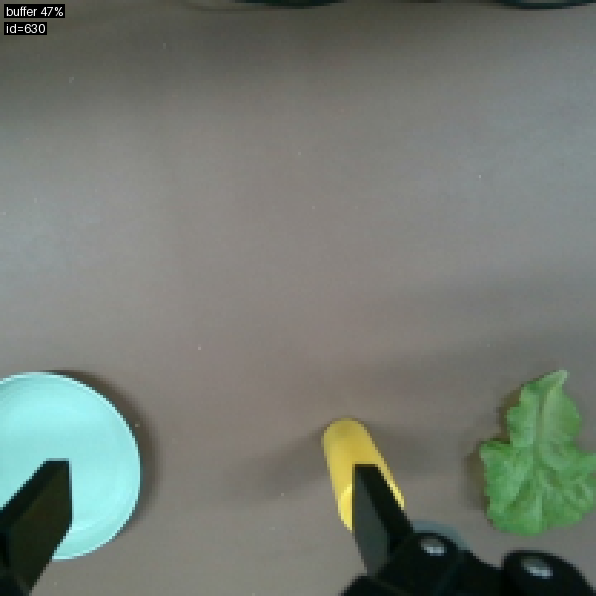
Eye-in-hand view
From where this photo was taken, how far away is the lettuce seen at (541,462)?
469 millimetres
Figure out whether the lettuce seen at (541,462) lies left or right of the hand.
right
